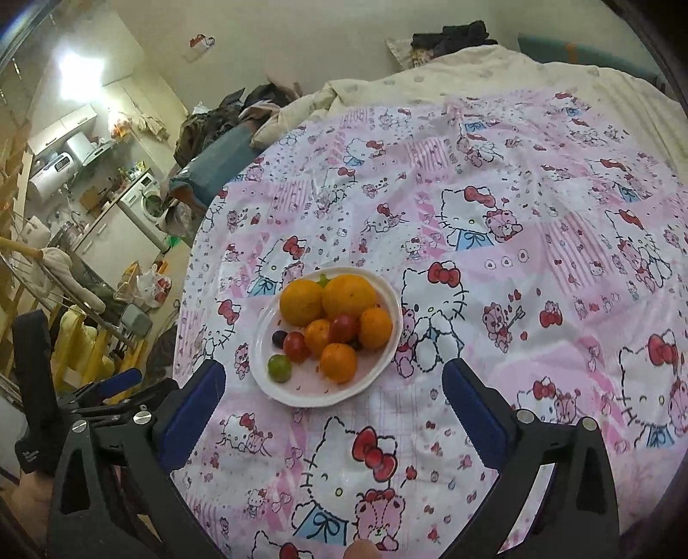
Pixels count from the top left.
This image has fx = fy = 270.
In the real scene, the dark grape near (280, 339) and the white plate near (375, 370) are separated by 14.0 cm, point to point.
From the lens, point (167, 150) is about 236.9 cm away.
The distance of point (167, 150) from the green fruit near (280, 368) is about 328.6 cm.
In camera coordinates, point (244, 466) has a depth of 24.6 cm.
